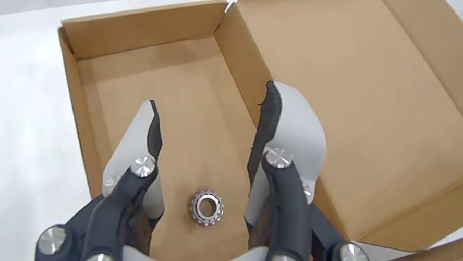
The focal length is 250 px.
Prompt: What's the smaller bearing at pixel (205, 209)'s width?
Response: 37 mm

